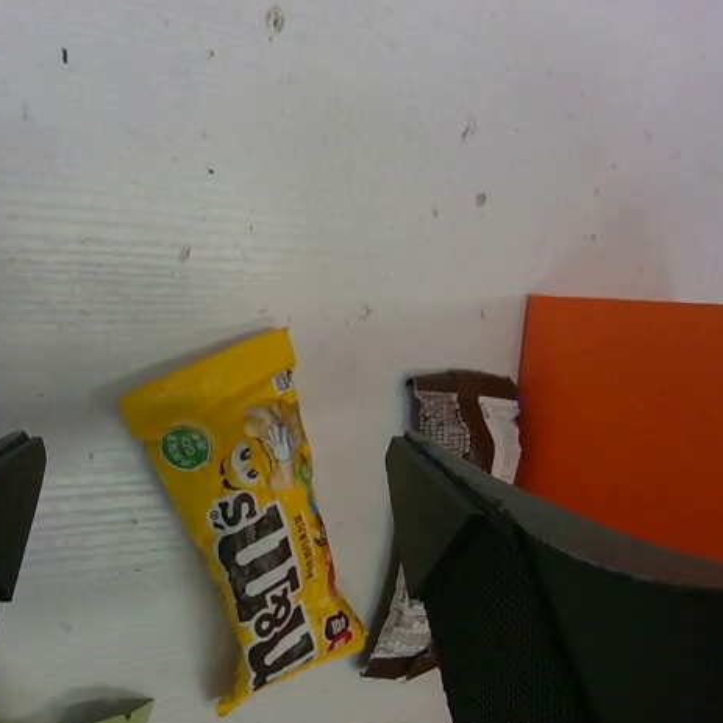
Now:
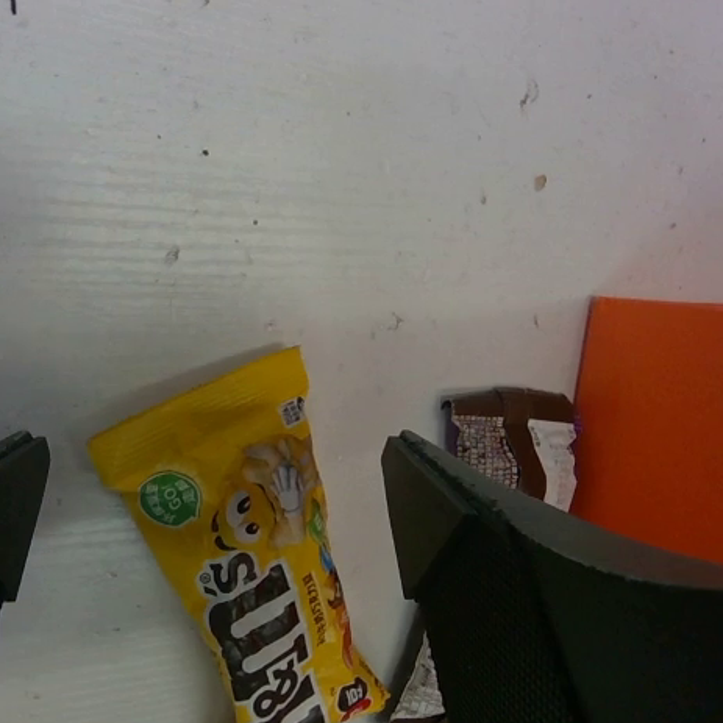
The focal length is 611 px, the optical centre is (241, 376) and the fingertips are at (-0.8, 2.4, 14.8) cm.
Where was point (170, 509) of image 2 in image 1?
[187, 455]
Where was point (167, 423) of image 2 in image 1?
[182, 387]
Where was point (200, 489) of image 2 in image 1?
[210, 440]
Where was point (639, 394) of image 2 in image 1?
[568, 373]
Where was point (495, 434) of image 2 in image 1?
[451, 407]
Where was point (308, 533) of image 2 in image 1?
[298, 480]
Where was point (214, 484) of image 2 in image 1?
[221, 436]
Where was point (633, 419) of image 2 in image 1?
[564, 394]
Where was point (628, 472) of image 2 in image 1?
[562, 439]
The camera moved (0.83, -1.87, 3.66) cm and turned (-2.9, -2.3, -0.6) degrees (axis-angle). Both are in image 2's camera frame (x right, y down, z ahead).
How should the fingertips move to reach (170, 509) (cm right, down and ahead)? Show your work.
Same point in image 1: (187, 455)
Lens distortion: small
Without the rotation = (187, 455) rotated by (2.9, 2.3, 0.6) degrees = (211, 423)
Disparity in y = 423 − 509 = -86 px
Pixels from centre = 423 − 376 = 47 px
Depth = (focal length × move down − pixels from centre × move ahead) ÷ disparity = (611 × (-1.87) − 47 × 3.66) ÷ (-86) = (-1142.57 − 172.02) ÷ (-86) = -1314.59 ÷ (-86) = 15.3 cm
Right of the camera = (x − centre x) × depth ÷ focal length = (170 − 241) × 15.3 ÷ 611 = -1.8 cm
Down from the camera = (y − centre y) × depth ÷ focal length = (509 − 376) × 15.3 ÷ 611 = 3.3 cm
From the fingertips = (right, down, depth) − fingertips = (-1.8, 3.3, 15.3) − (-0.8, 2.4, 14.8) = (-1.0, 0.9, 0.5) cm
Would closing now pinch that exact spot? yes
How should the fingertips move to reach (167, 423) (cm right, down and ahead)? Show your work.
Same point in image 1: (182, 387)
Lens distortion: small
Without the rotation = (182, 387) rotated by (2.9, 2.3, 0.6) degrees = (207, 356)
Disparity in y = 356 − 423 = -67 px
Pixels from centre = 356 − 376 = -20 px
Depth = (focal length × move down − pixels from centre × move ahead) ÷ disparity = (611 × (-1.87) − (-20) × 3.66) ÷ (-67) = (-1142.57 − (-73.2)) ÷ (-67) = -1069.37 ÷ (-67) = 16.0 cm
Right of the camera = (x − centre x) × depth ÷ focal length = (167 − 241) × 16.0 ÷ 611 = -1.9 cm
Down from the camera = (y − centre y) × depth ÷ focal length = (423 − 376) × 16.0 ÷ 611 = 1.2 cm
From the fingertips = (right, down, depth) − fingertips = (-1.9, 1.2, 16.0) − (-0.8, 2.4, 14.8) = (-1.1, -1.2, 1.2) cm
Would closing now pinch that exact spot? no
